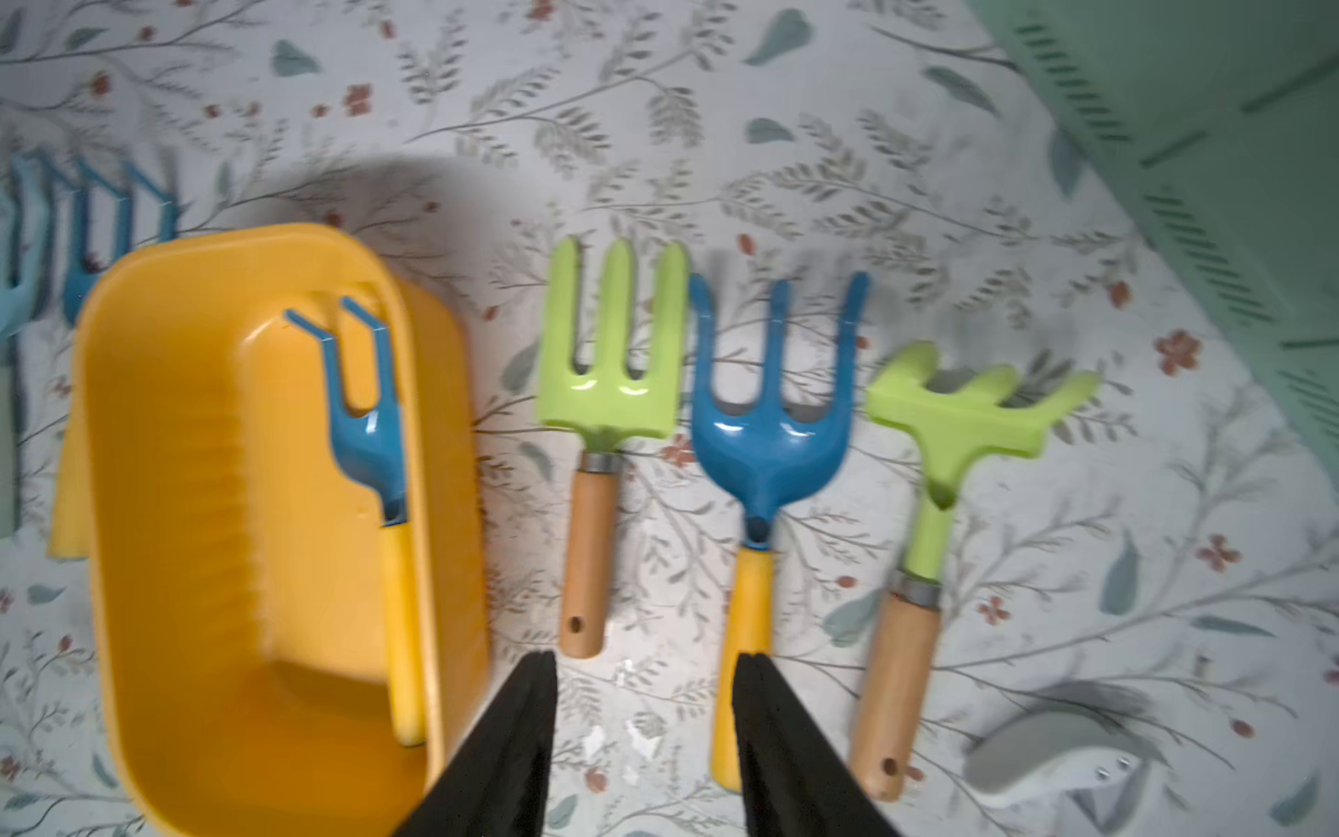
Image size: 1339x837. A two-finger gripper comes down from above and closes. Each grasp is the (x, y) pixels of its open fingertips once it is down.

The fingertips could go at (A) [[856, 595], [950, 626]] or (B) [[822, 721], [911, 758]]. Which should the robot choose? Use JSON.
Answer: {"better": "A", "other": "off_balance"}

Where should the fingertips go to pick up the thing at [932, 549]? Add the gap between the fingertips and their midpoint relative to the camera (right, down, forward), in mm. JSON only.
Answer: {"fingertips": [[864, 557], [960, 575]], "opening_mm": 41, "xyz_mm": [120, 66, 215]}

